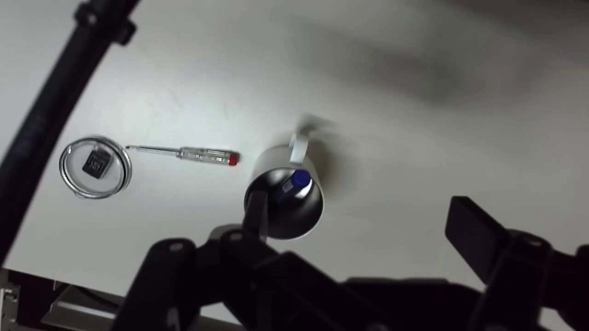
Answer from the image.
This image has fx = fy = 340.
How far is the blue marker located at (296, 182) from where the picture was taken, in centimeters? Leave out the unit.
32.8
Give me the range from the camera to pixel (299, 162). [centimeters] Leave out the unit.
34.8
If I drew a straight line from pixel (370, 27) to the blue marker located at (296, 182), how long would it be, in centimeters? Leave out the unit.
20.9
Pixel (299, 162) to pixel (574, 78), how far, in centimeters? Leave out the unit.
36.4
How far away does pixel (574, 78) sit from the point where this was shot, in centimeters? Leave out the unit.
41.9
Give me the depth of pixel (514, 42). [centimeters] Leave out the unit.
40.5
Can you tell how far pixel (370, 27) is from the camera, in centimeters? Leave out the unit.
39.5
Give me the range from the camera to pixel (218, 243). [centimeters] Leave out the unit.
11.3
